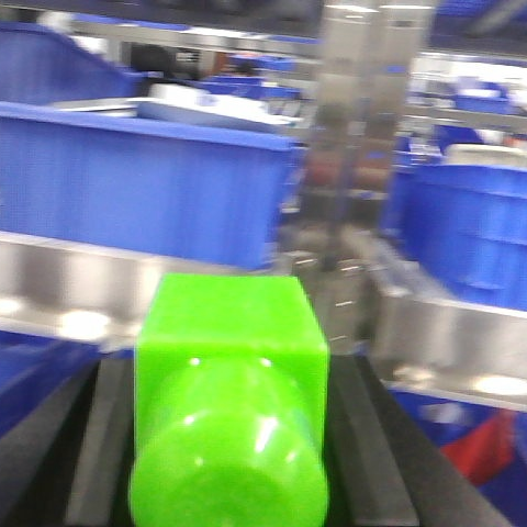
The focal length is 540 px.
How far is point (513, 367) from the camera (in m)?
0.57
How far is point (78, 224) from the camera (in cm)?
63.2
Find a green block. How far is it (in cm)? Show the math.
Position in the image: (231, 331)
Opposite edges: (135, 400), (326, 400)
Apparent size = 326 - 135 = 191 px
Physical size ~ 3.2 cm
Distance from the camera = focal length * physical size / apparent size = 540 * 3.2 / 191 = 9.0 cm
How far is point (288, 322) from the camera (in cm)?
9.6
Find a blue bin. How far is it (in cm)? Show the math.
Position in the image: (130, 181)
Opposite edges: (120, 248), (135, 119)
Apparent size = sqrt((135 - 120)**2 + (248 - 119)**2) = 130 px
Physical size ~ 14.7 cm
Distance from the camera = focal length * physical size / apparent size = 540 * 14.7 / 130 = 61.1 cm
